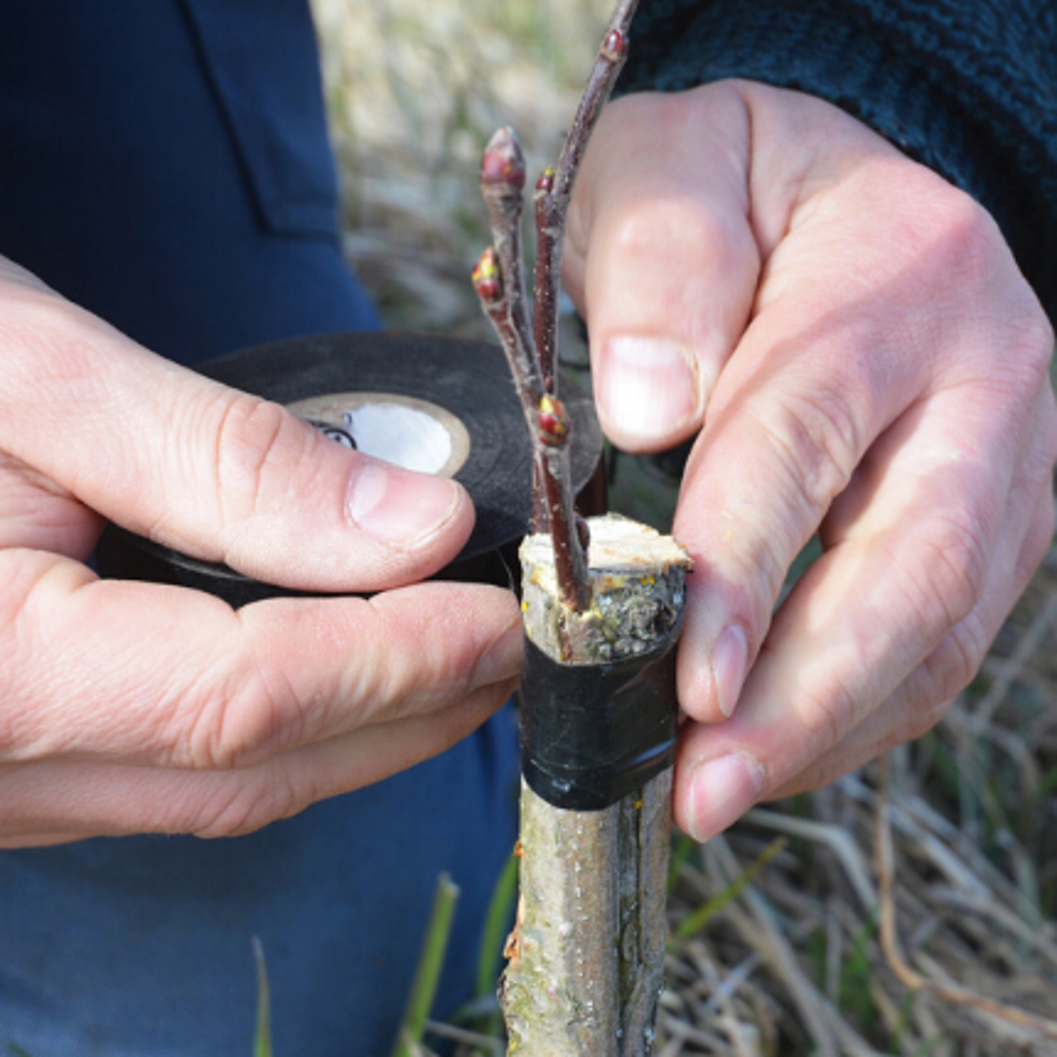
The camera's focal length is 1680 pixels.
If I'm looking through this camera, how far away is the roll of black tape at x=392, y=426? Round it. Spell it out. Answer: Twenty-seven centimetres.
Distance from camera to point x=942, y=416: does it exceed 55 centimetres? Answer: No.
Work out how far point x=131, y=780 is from the camera's viewpoint. Round it. Spell it out. Answer: Twenty-four centimetres.
Say how far point x=829, y=691 is from the roll of black tape at x=392, y=426. Round it. Spell it out. Answer: Eight centimetres.
need distance point x=942, y=416 to point x=131, y=780
Round it. Spell it out. Answer: Fourteen centimetres.
Could you check if point x=758, y=743 is closer to the camera than 10 centimetres? Answer: No.
